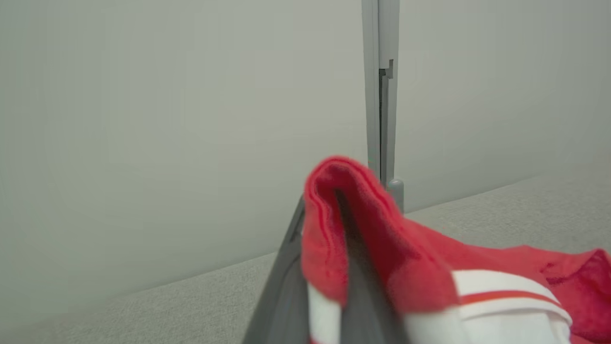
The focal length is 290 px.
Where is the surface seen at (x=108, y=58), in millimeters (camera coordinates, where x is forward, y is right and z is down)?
(415, -273, -157)

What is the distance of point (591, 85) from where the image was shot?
57.6 centimetres

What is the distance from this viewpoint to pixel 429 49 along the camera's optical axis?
491mm

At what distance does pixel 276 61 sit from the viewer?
1.474 feet

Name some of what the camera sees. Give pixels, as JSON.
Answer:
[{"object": "red hem", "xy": [365, 221]}]

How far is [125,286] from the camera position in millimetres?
519

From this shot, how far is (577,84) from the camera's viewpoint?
572mm

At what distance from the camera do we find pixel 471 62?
1.699 ft

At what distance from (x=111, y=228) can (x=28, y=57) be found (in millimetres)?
280

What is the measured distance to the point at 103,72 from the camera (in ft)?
1.38

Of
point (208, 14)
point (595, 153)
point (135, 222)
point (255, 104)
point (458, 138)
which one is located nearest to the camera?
point (208, 14)

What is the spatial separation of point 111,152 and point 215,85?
19.0 centimetres

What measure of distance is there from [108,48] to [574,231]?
614 millimetres

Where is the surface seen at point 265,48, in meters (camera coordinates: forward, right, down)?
(0.439, -0.060, -0.184)

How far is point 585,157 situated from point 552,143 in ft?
0.46

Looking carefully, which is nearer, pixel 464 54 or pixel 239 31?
pixel 239 31

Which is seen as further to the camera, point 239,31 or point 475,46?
point 475,46

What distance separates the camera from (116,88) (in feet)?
1.40
